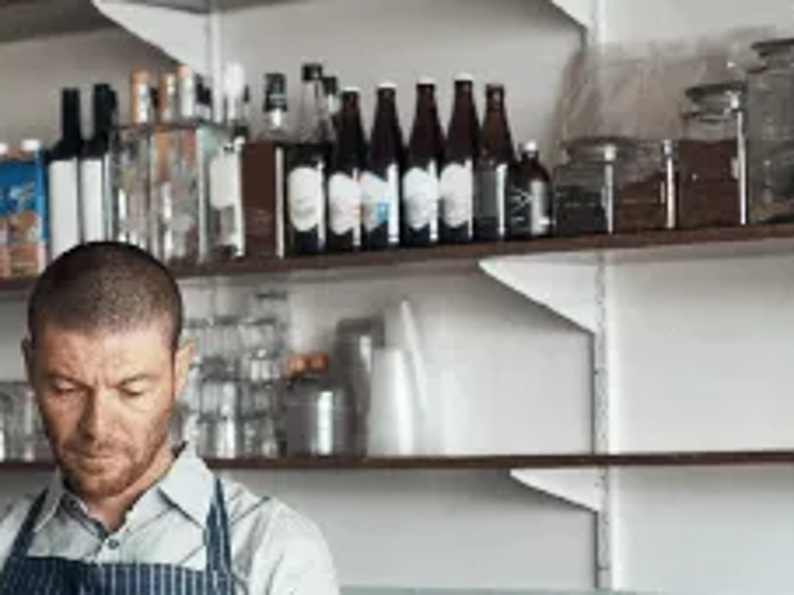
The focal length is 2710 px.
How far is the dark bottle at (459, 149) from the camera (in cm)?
424.2
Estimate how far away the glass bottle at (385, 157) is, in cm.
433.2
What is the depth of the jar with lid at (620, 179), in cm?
406.8
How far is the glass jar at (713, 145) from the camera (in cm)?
390.2
